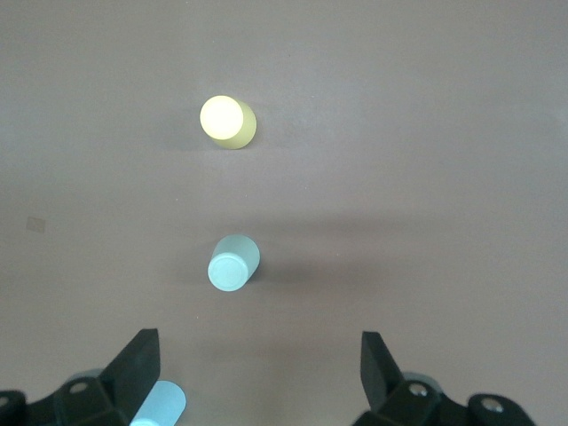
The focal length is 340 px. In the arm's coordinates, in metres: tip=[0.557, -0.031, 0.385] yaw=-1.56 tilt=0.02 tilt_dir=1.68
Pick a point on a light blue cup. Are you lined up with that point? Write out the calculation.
Light blue cup: at (235, 259)
Going straight down, the gripper lands at: (283, 223)
Error right in the image ≈ -0.063 m
Error up in the image ≈ -0.037 m
Image right, in the arm's axes = (cos(yaw), sin(yaw)) = (cos(-1.56), sin(-1.56)) = (0.011, -1.000)
Image up, in the arm's axes = (-sin(yaw), cos(yaw)) = (1.000, 0.011)
Move = error right * image right + error up * image up = -0.063 * (0.011, -1.000) + (-0.037) * (1.000, 0.011) = (-0.038, 0.063) m
Target = tip + move = (0.557, -0.031) + (-0.038, 0.063) = (0.519, 0.032) m
Distance to move = sqrt((-0.038)^2 + 0.063^2) = 0.074 m
Lined up (within 0.02 m)? 0.074 >= 0.02, so no
